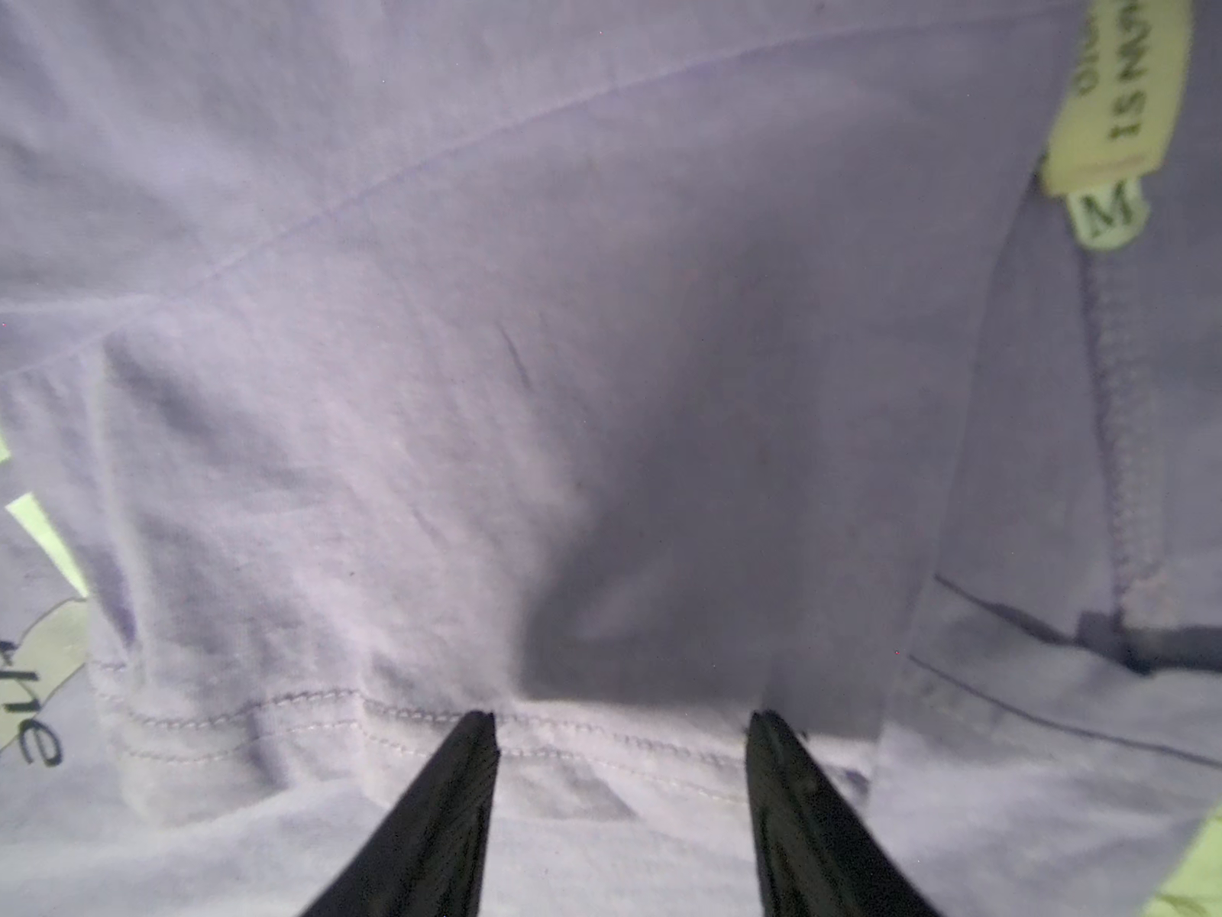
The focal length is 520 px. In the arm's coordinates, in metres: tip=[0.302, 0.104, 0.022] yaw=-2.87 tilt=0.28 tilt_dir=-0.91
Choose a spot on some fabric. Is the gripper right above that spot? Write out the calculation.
Fabric: pixel (519, 361)
Spot straight below the gripper: (626, 691)
Gap right in the image ≈ -0.017 m
Gap up in the image ≈ 0.064 m
Image right, in the arm's axes = (cos(yaw), sin(yaw)) = (cos(-2.87), sin(-2.87)) = (-0.963, -0.268)
Image up, in the arm's axes = (-sin(yaw), cos(yaw)) = (0.268, -0.963)
Move = gap right × image right + gap up × image up = -0.017 × (-0.963, -0.268) + 0.064 × (0.268, -0.963) = (0.034, -0.057) m
New position = tip + move = (0.302, 0.104) + (0.034, -0.057) = (0.336, 0.047) m
Distance to move = √(0.034² + (-0.057)²) = 0.066 m
Lined up (within 0.02 m)? 0.066 ≥ 0.02, so no
